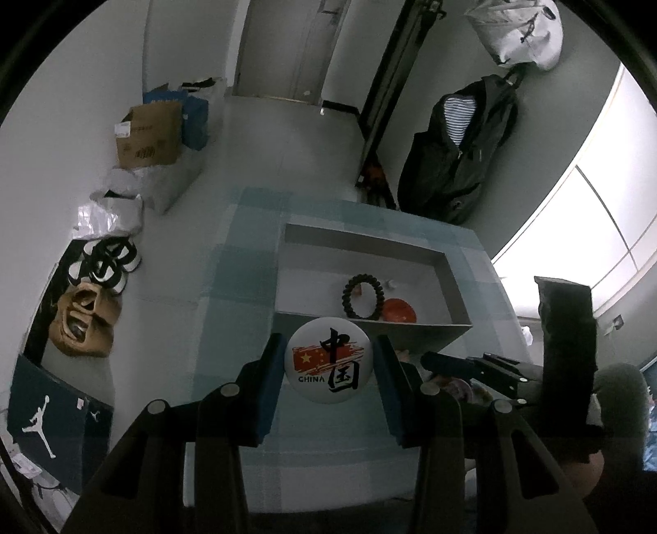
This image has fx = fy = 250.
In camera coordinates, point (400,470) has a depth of 0.5 ft.
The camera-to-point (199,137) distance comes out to 3.5 ft.
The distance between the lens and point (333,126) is 5.8 ft.
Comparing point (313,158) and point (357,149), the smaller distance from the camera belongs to point (313,158).
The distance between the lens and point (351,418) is 0.6 ft.
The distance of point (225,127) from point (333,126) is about 2.7 ft.
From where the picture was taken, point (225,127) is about 4.5 ft away.
